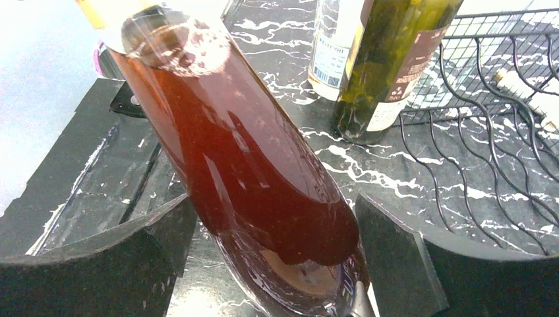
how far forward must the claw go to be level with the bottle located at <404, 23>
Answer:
5.6 inches.
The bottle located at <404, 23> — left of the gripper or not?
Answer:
No.
